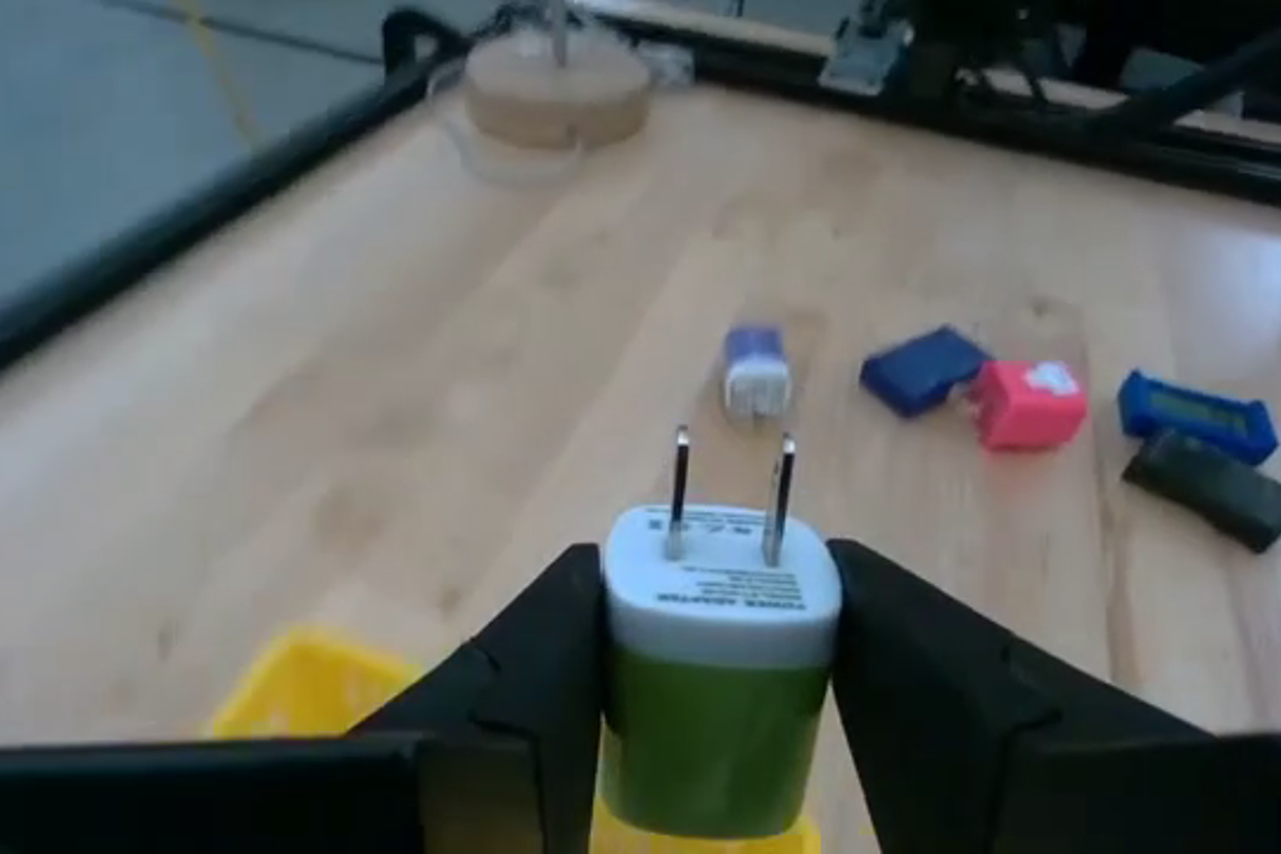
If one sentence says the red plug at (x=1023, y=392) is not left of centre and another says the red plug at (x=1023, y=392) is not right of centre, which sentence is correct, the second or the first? The first
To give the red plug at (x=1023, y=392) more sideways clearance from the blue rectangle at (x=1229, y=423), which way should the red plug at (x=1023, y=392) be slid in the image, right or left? Left
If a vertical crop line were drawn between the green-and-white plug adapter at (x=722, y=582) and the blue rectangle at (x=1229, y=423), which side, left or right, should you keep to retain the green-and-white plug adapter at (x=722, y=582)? Left
